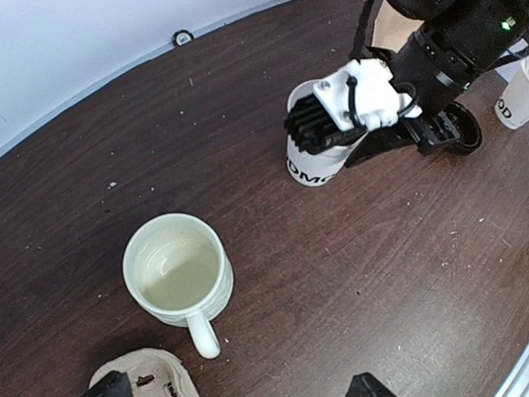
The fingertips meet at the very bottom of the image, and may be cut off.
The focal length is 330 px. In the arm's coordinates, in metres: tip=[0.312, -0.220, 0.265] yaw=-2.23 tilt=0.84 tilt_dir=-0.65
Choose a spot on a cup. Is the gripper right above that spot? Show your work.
Cup: at (176, 265)
Where the gripper would land: (241, 368)
Gap right in the image ≈ -0.071 m
Gap up in the image ≈ 0.109 m
Image right, in the arm's axes = (cos(yaw), sin(yaw)) = (cos(-2.23), sin(-2.23)) = (-0.612, -0.790)
Image up, in the arm's axes = (-sin(yaw), cos(yaw)) = (0.790, -0.612)
Move = gap right * image right + gap up * image up = -0.071 * (-0.612, -0.790) + 0.109 * (0.790, -0.612) = (0.130, -0.011) m
Target = tip + move = (0.312, -0.220) + (0.130, -0.011) = (0.442, -0.231) m
Length of the move = sqrt(0.130^2 + (-0.011)^2) = 0.130 m
Lined up (within 0.02 m)? 0.130 >= 0.02, so no
